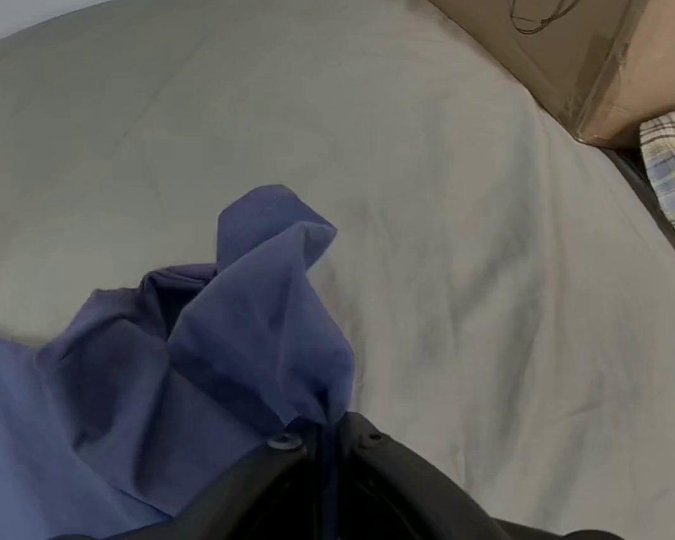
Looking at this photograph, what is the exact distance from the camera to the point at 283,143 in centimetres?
22.6

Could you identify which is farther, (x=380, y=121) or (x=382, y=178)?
(x=380, y=121)

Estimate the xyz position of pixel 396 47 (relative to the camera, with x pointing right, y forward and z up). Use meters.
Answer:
(0.066, 0.343, 0.244)

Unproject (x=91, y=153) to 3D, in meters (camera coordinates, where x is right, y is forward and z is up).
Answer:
(-0.178, 0.212, 0.084)

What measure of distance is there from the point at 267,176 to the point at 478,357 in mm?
152

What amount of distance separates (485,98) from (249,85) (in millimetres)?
213

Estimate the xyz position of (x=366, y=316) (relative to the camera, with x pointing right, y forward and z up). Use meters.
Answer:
(0.013, 0.160, -0.021)

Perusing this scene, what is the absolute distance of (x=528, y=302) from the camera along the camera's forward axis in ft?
0.557

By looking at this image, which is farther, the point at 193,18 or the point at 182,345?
the point at 193,18

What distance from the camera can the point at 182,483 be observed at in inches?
4.13

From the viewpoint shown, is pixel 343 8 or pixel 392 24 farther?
pixel 343 8

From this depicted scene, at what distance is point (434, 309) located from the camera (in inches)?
6.46

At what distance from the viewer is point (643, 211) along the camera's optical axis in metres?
0.229

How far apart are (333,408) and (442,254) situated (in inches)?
4.22

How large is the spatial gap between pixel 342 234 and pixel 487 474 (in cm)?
13.3

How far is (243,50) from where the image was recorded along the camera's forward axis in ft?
1.023

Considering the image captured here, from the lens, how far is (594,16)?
8.68 inches

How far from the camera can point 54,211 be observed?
0.592 ft

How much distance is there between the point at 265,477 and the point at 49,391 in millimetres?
102

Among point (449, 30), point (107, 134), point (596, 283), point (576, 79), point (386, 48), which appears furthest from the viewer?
point (449, 30)

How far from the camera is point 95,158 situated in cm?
20.9

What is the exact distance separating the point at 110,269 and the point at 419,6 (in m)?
0.590

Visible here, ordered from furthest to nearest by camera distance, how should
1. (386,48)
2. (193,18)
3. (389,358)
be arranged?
(193,18) > (386,48) > (389,358)
